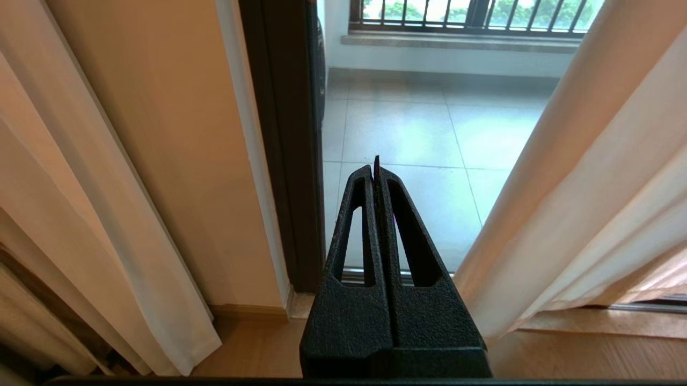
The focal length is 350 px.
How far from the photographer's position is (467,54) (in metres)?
2.171

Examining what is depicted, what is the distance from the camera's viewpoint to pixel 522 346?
1.098m

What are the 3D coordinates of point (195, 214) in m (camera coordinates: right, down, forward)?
(-0.332, 0.033, 0.786)

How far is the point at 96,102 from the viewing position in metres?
0.514

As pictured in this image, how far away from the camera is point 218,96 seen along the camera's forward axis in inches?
22.09

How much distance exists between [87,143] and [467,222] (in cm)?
125.6

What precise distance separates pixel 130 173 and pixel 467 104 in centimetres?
174.8

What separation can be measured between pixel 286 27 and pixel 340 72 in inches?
64.25

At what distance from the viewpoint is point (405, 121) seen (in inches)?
71.63

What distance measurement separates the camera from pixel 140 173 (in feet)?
2.288

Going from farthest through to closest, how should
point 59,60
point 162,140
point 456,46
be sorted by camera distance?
1. point 456,46
2. point 162,140
3. point 59,60

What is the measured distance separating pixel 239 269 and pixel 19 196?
0.525 meters

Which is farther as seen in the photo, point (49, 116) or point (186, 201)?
point (186, 201)

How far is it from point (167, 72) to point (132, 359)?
831 mm

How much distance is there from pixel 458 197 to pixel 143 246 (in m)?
1.195

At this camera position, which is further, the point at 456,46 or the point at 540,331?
the point at 456,46

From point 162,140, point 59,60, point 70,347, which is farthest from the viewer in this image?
point 70,347

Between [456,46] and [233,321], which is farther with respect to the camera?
[456,46]

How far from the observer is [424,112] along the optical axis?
6.108ft

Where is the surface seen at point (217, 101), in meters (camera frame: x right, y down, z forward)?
(-0.204, -0.161, 0.568)

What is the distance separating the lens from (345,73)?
6.894 feet

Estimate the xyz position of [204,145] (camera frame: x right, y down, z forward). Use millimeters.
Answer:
(-252, -100, 636)

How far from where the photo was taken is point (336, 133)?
1.760 m
